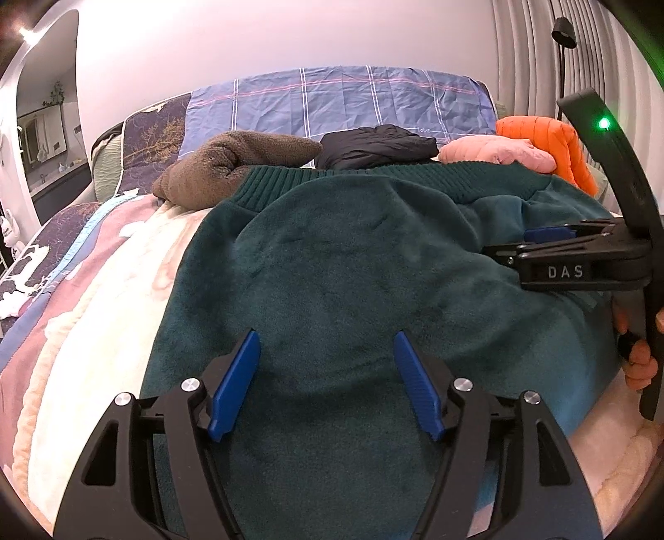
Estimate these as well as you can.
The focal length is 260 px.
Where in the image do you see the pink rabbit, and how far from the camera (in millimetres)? Not in frame.
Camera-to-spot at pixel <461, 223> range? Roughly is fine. 155 mm.
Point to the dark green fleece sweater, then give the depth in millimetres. <353, 258>, 146 mm
